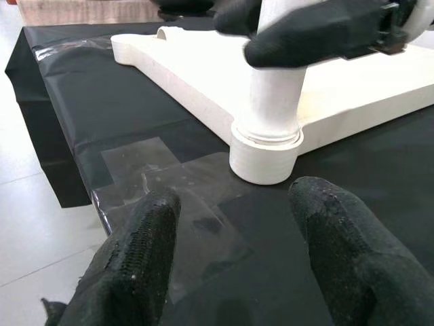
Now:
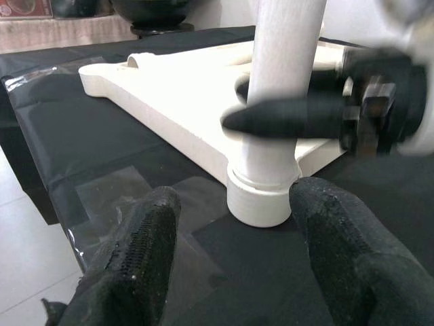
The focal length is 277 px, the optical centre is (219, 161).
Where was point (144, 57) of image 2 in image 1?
[174, 30]
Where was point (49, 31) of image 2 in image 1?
[78, 10]
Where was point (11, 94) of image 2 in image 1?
[41, 63]
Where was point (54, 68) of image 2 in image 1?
[84, 41]
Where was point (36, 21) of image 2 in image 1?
[67, 0]
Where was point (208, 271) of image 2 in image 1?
[233, 242]
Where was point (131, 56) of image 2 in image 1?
[161, 29]
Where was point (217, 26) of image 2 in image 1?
hidden
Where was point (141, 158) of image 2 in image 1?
[167, 130]
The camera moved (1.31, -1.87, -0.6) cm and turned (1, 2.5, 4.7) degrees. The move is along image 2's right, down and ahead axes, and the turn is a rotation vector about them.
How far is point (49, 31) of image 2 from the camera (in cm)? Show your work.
Match in image 1: (78, 10)
Lens distortion: small
Corrected for the turn = (78, 10) rotated by (-1, -2.5, -4.7) degrees = (52, 25)
Parallax in y = 25 - 31 = -6 px, too small to triangulate
Depth by eye: about 100.2 cm
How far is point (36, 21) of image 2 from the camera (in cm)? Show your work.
Match in image 1: (67, 0)
Lens distortion: small
Corrected for the turn = (67, 0) rotated by (-1, -2.5, -4.7) degrees = (40, 16)
Parallax in y = 16 - 21 = -5 px, too small to triangulate
Depth by eye: about 97.5 cm
